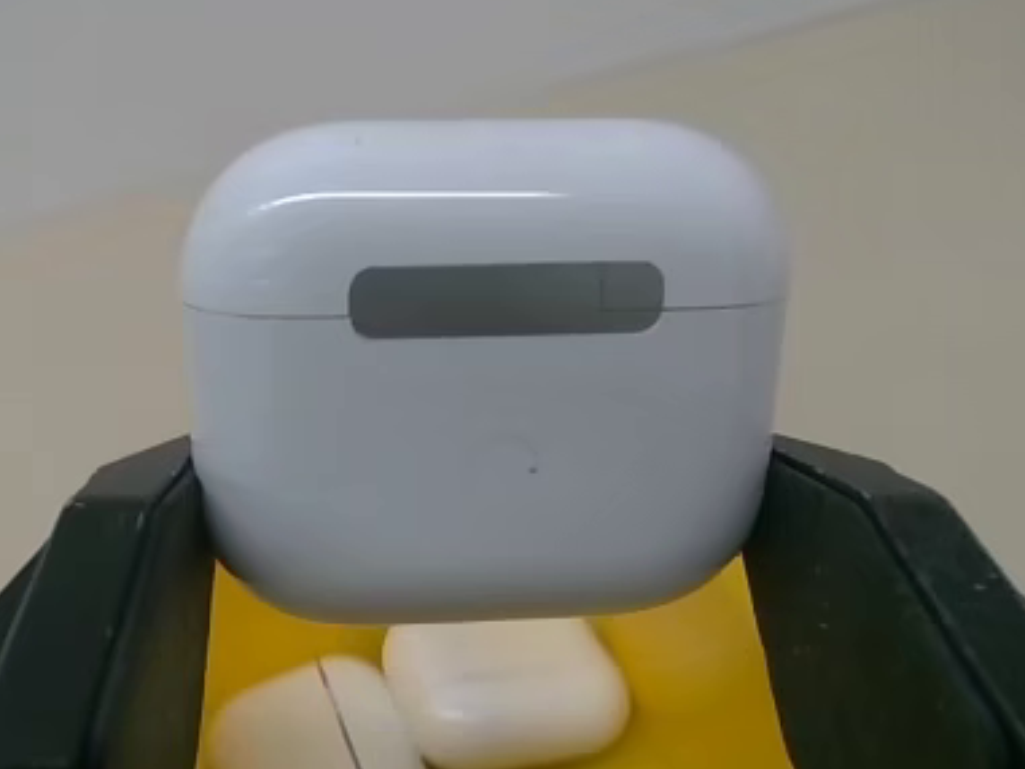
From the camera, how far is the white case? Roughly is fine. 3 inches
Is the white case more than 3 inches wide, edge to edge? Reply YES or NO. NO
